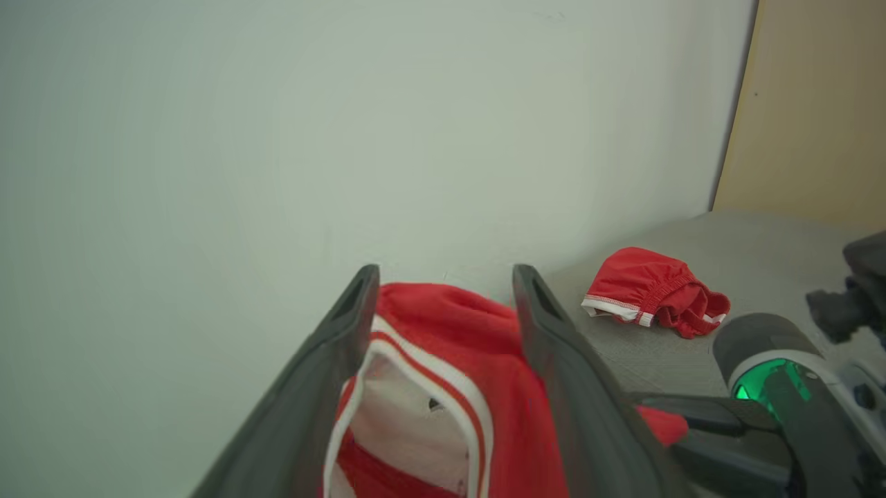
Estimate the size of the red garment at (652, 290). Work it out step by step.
Actual size ~ 19.8 cm
Endpoints: (596, 277), (728, 309)
Size in pixels = sqrt((728 - 596)**2 + (309 - 277)**2) = 136 px
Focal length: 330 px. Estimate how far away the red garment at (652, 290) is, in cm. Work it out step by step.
Depth = focal length * actual size / size in pixels = 330 * 19.8 / 136 = 48.0 cm
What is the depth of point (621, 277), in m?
0.498
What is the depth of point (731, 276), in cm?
61.4
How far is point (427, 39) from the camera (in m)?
0.526
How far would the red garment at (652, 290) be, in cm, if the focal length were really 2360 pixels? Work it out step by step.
Depth = focal length * actual size / size in pixels = 2360 * 19.8 / 136 = 343.6 cm
